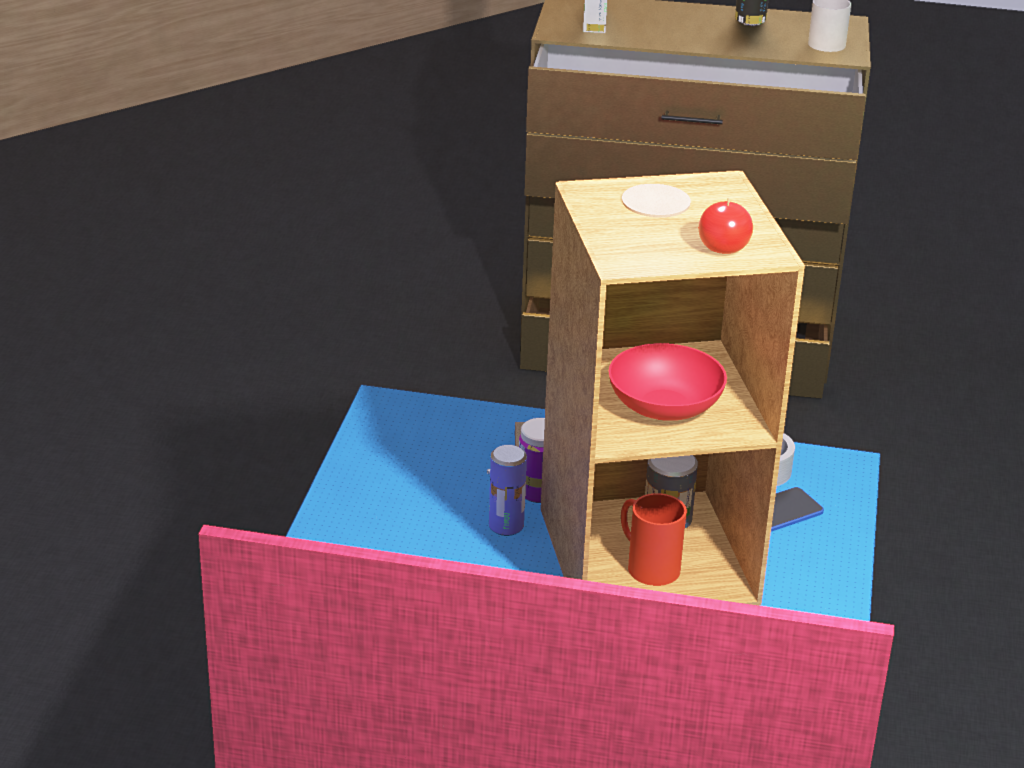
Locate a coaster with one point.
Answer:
(656, 200)

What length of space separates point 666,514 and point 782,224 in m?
1.918

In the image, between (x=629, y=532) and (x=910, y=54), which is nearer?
(x=629, y=532)

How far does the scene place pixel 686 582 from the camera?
108.87 inches

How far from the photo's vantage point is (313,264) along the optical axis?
5.226 meters

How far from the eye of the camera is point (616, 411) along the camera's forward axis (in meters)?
2.642

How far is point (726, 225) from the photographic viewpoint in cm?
241.9

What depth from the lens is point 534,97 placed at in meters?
4.330

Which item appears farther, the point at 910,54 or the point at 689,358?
the point at 910,54

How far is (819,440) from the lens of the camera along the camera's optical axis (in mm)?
4569

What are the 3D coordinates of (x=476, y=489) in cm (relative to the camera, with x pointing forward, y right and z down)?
(295.7, -5.5, 16.3)

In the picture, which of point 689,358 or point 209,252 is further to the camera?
point 209,252

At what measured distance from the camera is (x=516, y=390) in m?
4.717

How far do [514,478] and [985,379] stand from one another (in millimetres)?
2355

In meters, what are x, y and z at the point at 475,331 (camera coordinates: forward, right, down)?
(4.950, -0.095, -0.136)

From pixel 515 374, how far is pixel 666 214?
2.255 metres

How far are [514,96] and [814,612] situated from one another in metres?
3.732

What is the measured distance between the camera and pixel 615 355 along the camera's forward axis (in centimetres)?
276.7

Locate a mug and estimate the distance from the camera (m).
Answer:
(655, 538), 2.711 m
